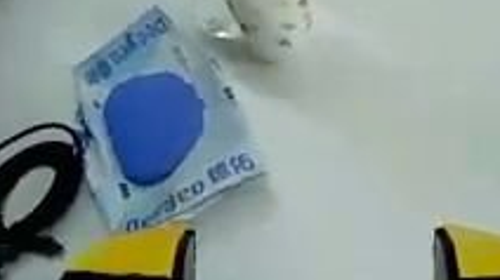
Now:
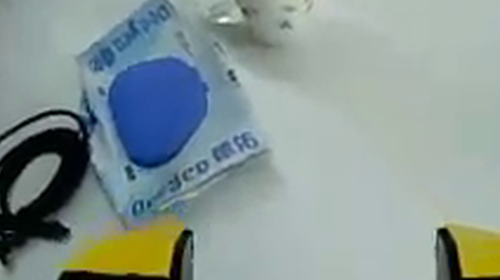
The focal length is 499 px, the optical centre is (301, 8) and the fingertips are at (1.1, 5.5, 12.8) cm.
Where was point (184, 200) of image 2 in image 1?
[180, 220]
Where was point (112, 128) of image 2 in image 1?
[107, 143]
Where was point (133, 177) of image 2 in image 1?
[127, 195]
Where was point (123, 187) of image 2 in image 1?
[117, 204]
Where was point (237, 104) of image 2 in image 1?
[233, 124]
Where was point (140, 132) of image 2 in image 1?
[135, 149]
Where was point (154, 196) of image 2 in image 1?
[149, 215]
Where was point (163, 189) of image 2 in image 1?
[159, 209]
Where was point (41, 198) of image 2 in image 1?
[35, 213]
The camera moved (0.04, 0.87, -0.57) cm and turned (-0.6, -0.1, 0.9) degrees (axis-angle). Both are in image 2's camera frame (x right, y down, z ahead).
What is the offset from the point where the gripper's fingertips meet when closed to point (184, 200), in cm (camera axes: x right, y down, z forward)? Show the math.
In image 1: (180, 220)
Lens distortion: too large to triangulate
Depth by eye ~ 28.6 cm
Right of the camera ~ -7.2 cm
Down from the camera ~ 11.9 cm
Offset = (right, down, depth) - fingertips = (-7.2, 11.9, 28.6) - (1.1, 5.5, 12.8) = (-8.3, 6.4, 15.8) cm
Would closing now pinch that exact spot? no
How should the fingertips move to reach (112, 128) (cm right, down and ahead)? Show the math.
In image 1: (107, 143)
Lens distortion: too large to triangulate
Depth by eye ~ 34.4 cm
Right of the camera ~ -14.1 cm
Down from the camera ~ 9.0 cm
Offset = (right, down, depth) - fingertips = (-14.1, 9.0, 34.4) - (1.1, 5.5, 12.8) = (-15.2, 3.5, 21.6) cm
Would closing now pinch that exact spot? no
